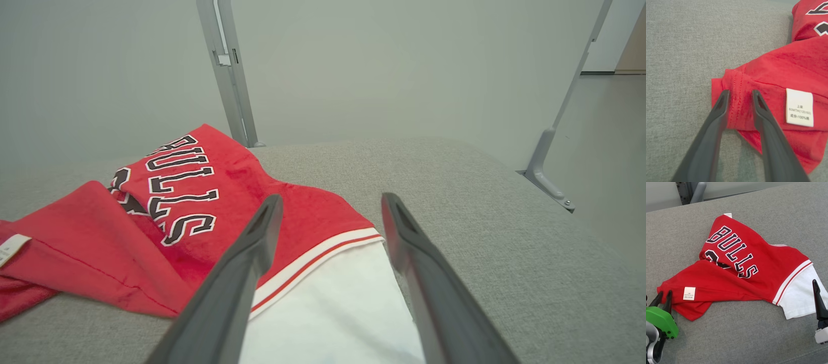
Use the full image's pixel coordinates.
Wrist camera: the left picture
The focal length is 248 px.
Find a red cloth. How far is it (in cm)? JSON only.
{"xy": [312, 217], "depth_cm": 23.8}
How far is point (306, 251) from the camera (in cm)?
21.6
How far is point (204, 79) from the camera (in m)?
0.654
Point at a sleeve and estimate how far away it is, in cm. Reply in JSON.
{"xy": [323, 312], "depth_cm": 18.4}
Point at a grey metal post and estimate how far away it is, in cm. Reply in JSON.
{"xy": [230, 71], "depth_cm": 65.5}
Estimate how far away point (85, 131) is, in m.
0.702
